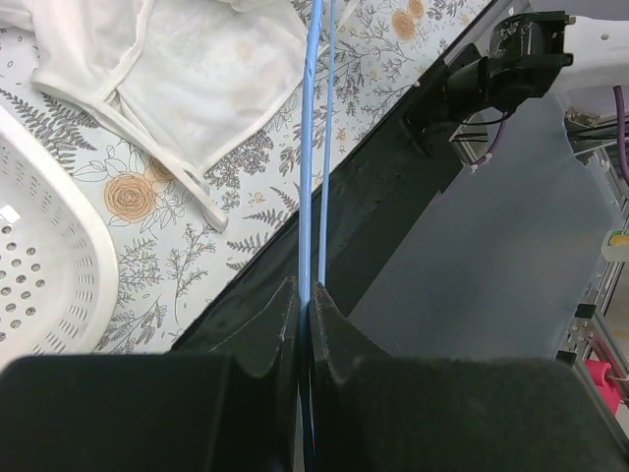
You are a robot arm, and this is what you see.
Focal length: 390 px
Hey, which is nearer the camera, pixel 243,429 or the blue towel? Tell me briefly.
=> I can't answer that: there isn't a blue towel in the photo.
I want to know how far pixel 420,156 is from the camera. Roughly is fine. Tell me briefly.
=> The z-distance from the camera to pixel 420,156 is 501 millimeters.
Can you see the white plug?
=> no
